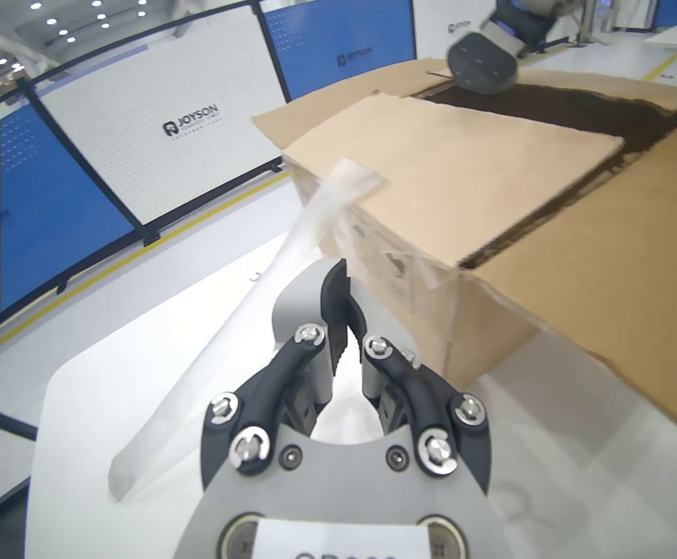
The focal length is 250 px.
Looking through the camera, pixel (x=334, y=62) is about 6.7 feet away.
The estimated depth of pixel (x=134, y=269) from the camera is 5.6 feet.
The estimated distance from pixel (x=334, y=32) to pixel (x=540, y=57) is 10.0 feet.
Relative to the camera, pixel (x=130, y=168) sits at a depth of 5.5 feet.
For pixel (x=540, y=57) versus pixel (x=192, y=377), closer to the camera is pixel (x=192, y=377).
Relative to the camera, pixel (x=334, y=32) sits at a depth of 6.3 feet.
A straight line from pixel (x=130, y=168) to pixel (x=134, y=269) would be 2.3 feet long.
